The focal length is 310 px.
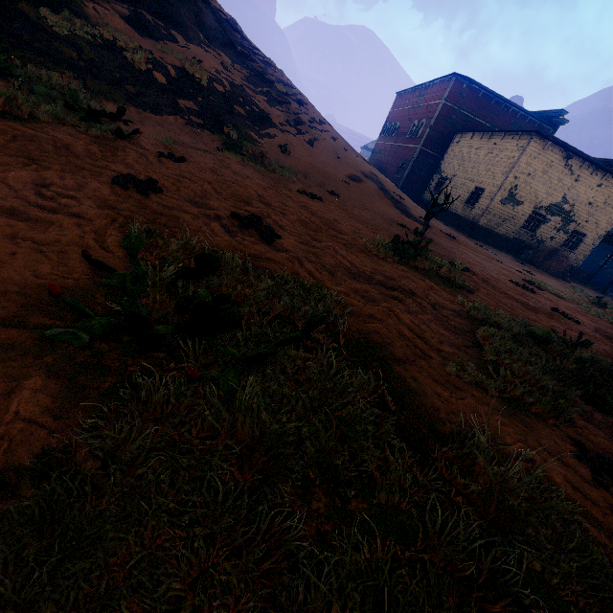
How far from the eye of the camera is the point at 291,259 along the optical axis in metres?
4.02

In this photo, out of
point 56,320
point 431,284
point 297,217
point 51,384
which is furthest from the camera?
point 297,217

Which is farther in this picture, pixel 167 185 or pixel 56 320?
pixel 167 185

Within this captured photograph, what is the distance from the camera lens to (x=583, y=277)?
2492 centimetres

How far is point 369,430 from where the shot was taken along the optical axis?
71.4 inches

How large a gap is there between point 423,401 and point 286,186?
842 cm

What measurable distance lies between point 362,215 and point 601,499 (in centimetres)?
916

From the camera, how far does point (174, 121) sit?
405 inches

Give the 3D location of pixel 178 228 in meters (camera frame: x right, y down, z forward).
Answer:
(-1.48, -0.90, 3.54)

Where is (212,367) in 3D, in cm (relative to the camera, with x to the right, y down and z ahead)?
(-57, 37, 185)

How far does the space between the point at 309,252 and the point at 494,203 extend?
22.3 m

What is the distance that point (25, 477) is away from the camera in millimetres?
1094

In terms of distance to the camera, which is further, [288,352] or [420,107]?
[420,107]

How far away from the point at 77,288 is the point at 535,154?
26387 millimetres

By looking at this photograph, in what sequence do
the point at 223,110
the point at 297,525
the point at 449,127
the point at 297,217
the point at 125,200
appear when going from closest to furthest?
the point at 297,525 → the point at 125,200 → the point at 297,217 → the point at 223,110 → the point at 449,127

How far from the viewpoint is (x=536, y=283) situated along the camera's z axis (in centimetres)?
1223

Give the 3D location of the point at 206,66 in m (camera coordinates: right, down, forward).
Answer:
(-4.34, -10.41, 13.30)

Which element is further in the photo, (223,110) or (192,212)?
(223,110)

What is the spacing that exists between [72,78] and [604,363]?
520 inches

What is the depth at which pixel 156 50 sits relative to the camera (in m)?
11.7

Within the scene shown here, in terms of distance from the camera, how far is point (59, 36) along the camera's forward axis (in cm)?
840

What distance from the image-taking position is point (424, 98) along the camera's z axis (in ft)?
105

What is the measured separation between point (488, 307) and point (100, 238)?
6193 millimetres
